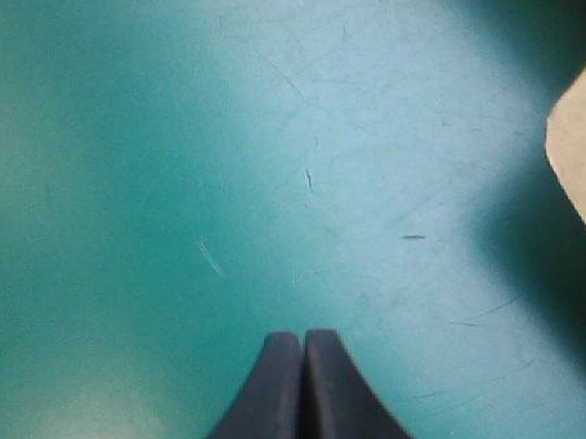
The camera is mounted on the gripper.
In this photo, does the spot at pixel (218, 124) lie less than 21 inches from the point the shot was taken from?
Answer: Yes
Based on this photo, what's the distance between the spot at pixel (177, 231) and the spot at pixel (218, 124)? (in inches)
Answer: About 2.1 inches
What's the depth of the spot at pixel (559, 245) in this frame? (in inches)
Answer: About 10.3 inches
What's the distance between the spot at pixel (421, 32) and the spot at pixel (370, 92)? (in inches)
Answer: About 1.4 inches
